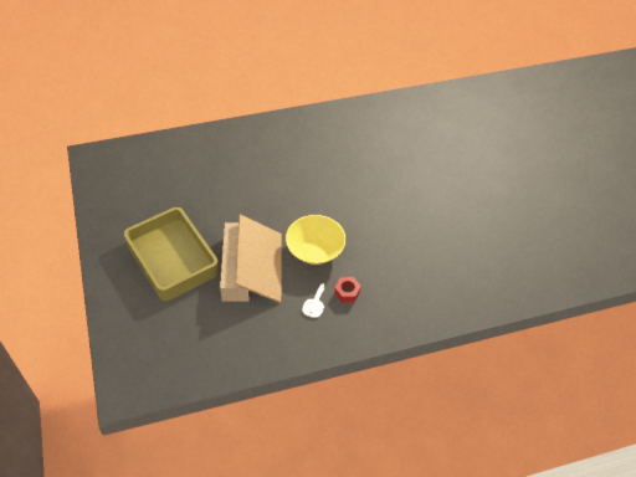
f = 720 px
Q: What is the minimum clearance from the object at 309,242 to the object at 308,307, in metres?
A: 0.028
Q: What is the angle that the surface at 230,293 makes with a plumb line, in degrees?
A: 2
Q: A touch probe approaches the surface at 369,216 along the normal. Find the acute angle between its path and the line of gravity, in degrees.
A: 0
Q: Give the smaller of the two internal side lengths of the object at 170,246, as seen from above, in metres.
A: 0.084
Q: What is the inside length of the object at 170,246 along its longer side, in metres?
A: 0.117
